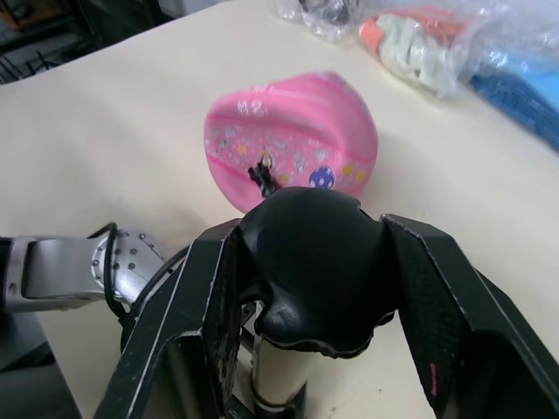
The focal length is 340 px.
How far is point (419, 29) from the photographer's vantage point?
0.519m

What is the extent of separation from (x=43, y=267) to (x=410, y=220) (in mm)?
271

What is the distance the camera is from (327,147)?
0.290 metres

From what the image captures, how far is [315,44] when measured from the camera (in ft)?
2.012

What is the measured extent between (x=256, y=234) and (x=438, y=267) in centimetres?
4.1

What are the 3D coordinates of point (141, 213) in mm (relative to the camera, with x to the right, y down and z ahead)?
(-164, 9, 400)

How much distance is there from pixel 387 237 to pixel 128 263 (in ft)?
0.752

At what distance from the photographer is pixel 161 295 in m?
0.063

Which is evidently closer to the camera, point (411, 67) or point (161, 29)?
point (411, 67)

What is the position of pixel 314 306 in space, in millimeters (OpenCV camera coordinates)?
(8, 22, 73)

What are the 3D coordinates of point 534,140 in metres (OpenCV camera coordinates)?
(0.344, -0.089, 0.449)

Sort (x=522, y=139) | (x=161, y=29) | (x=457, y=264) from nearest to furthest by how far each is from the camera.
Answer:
(x=457, y=264), (x=522, y=139), (x=161, y=29)

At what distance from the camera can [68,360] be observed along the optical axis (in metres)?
0.304

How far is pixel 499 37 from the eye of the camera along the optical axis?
0.498 m

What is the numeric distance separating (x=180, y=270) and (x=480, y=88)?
1.876 feet

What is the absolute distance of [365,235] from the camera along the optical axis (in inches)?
3.38

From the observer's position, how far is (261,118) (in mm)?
311

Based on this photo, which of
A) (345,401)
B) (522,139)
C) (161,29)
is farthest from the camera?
(161,29)

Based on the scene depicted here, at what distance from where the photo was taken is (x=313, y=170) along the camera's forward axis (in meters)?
0.294

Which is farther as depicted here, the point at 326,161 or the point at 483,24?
the point at 483,24

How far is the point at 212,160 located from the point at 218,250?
27.7cm

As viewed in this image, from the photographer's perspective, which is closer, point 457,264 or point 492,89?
point 457,264
